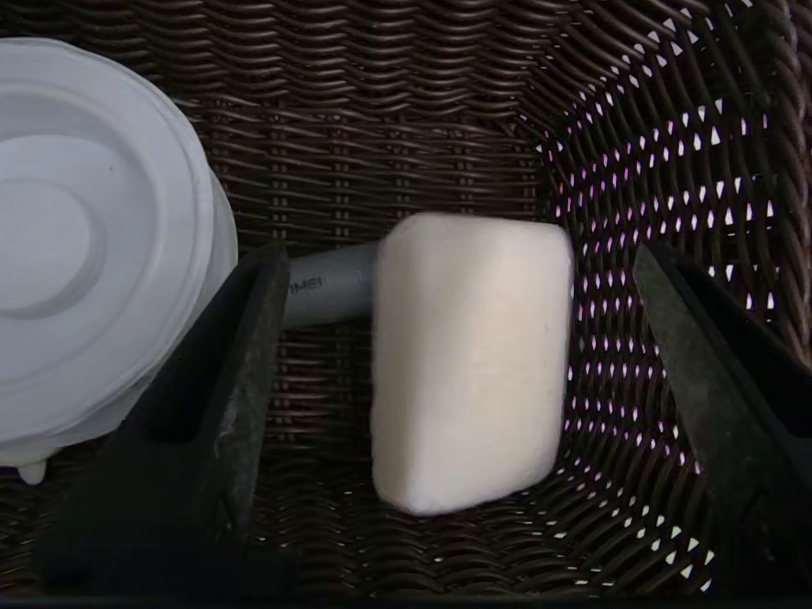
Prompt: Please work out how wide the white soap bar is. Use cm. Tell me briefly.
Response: Close to 6.1 centimeters.

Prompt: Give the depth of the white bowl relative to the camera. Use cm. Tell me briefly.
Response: I'd say 16.3 centimeters.

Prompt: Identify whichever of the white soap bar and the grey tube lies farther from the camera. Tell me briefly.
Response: the grey tube

